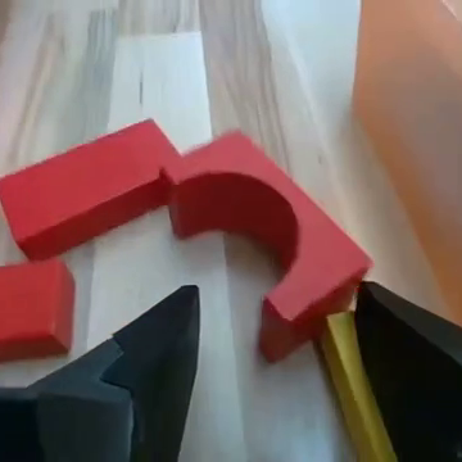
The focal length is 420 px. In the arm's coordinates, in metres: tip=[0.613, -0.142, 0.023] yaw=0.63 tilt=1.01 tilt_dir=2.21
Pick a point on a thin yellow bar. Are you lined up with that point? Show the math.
Thin yellow bar: at (353, 384)
Spot straight below the gripper: (276, 304)
Error right in the image ~ 0.017 m
Error up in the image ~ -0.021 m
Image right, in the arm's axes = (cos(yaw), sin(yaw)) = (cos(0.63), sin(0.63)) = (0.808, 0.589)
Image up, in the arm's axes = (-sin(yaw), cos(yaw)) = (-0.589, 0.808)
Move = error right * image right + error up * image up = 0.017 * (0.808, 0.589) + (-0.021) * (-0.589, 0.808) = (0.026, -0.007) m
Target = tip + move = (0.613, -0.142) + (0.026, -0.007) = (0.639, -0.149) m
Distance to move = sqrt(0.026**2 + (-0.007)**2) = 0.027 m
Lined up (within 0.02 m)? 0.027 >= 0.02, so no
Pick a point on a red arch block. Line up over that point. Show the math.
Red arch block: at (262, 220)
Spot straight below the gripper: (276, 304)
Error right in the image ~ -0.003 m
Error up in the image ~ 0.031 m
Image right, in the arm's axes = (cos(yaw), sin(yaw)) = (cos(0.63), sin(0.63)) = (0.808, 0.589)
Image up, in the arm's axes = (-sin(yaw), cos(yaw)) = (-0.589, 0.808)
Move = error right * image right + error up * image up = -0.003 * (0.808, 0.589) + 0.031 * (-0.589, 0.808) = (-0.021, 0.023) m
Target = tip + move = (0.613, -0.142) + (-0.021, 0.023) = (0.592, -0.119) m
Distance to move = sqrt((-0.021)**2 + 0.023**2) = 0.031 m
Lined up before the move (within 0.02 m)? 0.031 >= 0.02, so no
